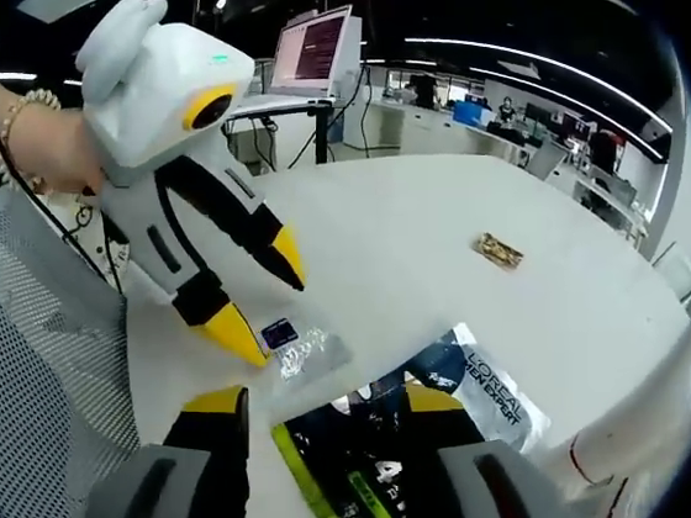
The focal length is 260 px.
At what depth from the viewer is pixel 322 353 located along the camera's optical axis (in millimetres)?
169

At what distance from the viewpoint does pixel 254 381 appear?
0.15 metres

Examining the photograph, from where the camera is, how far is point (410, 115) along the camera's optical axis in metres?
2.52

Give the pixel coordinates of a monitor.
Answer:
[316, 46]

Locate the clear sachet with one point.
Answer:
(299,345)

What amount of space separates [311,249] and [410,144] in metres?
2.83

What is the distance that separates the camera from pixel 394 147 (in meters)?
3.50

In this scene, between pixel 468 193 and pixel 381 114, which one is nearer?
pixel 468 193

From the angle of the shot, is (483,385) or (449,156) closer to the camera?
(483,385)

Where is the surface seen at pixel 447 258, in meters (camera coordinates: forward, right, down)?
(0.273, 0.112, -0.002)

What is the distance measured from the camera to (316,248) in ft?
0.88

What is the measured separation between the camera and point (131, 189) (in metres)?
0.09

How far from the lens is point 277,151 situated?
1.87 meters

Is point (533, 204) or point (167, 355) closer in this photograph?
point (167, 355)

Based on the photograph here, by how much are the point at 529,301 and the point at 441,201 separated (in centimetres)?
22.7

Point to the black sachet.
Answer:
[358, 471]

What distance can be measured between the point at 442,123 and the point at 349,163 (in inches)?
89.89

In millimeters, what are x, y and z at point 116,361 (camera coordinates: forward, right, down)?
(131, -176, 78)

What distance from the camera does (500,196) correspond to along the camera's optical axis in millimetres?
481

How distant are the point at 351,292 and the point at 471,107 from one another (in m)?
2.80
